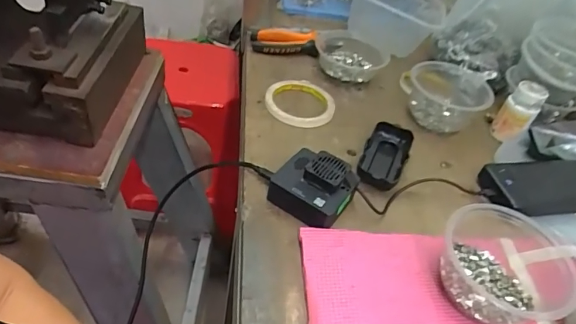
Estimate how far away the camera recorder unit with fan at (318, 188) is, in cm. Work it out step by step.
Endpoints: (280, 167), (346, 207)
Real span ≈ 8.4 cm
Span in pixels = √((346 - 280)² + (207 - 167)²) = 77 px
Focal length ≈ 430 px
Distance from the camera = focal length × real span / span in pixels = 430 × 8.4 / 77 = 46.9 cm
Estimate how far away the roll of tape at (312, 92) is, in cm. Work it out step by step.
Endpoints: (265, 93), (334, 113)
Real span ≈ 10.1 cm
Span in pixels = √((334 - 265)² + (113 - 93)²) = 72 px
Distance from the camera = focal length × real span / span in pixels = 430 × 10.1 / 72 = 60.3 cm
